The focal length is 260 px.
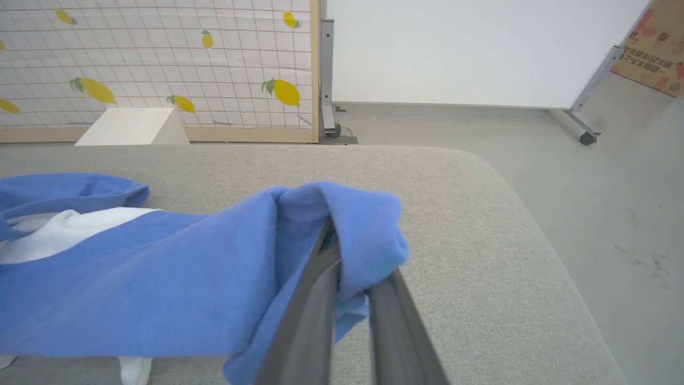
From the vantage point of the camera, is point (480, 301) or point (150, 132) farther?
point (150, 132)

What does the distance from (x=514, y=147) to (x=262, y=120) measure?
3.155 feet

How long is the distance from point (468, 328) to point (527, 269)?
0.115 metres

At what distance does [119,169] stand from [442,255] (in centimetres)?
44.1

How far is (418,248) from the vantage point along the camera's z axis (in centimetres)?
31.3

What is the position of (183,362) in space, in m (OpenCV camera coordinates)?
(-0.128, 0.138, 0.207)

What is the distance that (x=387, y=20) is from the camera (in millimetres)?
844

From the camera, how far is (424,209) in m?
0.356

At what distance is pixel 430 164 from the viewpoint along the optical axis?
426mm

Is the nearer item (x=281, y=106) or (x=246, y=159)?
(x=246, y=159)

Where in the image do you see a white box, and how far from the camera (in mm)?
(128, 125), 778 mm

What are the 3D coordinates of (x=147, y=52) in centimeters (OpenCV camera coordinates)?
(-54.2, -38.5, 71.1)

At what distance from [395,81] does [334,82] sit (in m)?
0.230

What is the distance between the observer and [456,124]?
1118 mm

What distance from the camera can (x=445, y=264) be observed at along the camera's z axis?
304 millimetres

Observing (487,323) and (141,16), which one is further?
(141,16)

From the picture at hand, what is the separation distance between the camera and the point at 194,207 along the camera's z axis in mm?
316

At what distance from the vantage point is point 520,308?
10.86 inches
